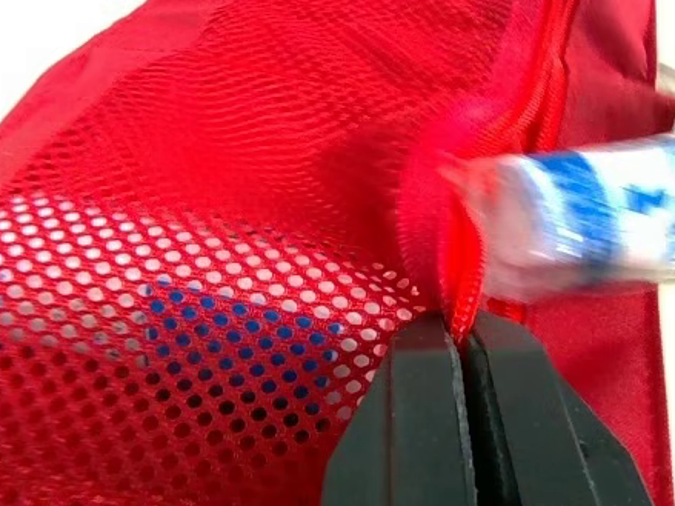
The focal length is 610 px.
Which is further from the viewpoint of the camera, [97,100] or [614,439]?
[97,100]

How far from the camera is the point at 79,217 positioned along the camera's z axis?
12.8 centimetres

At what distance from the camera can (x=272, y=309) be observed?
113 millimetres

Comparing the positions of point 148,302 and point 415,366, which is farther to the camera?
point 148,302

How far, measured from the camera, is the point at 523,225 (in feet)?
0.39

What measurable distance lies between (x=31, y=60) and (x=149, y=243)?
10.6 centimetres

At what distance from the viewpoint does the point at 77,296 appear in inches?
4.58

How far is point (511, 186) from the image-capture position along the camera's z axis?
0.12 m

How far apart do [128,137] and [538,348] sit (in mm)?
108

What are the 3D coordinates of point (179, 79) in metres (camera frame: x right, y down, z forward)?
(-0.040, -0.044, 0.160)

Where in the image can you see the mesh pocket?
(211, 160)

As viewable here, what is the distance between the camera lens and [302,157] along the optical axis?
0.14 meters

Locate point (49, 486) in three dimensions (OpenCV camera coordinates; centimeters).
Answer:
(-4.3, 3.5, 9.5)

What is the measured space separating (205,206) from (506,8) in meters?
0.12

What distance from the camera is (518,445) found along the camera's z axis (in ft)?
0.20

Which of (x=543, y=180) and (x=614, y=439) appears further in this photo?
(x=543, y=180)

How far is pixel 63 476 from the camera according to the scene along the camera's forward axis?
0.314ft

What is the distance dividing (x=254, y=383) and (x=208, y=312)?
0.02 metres
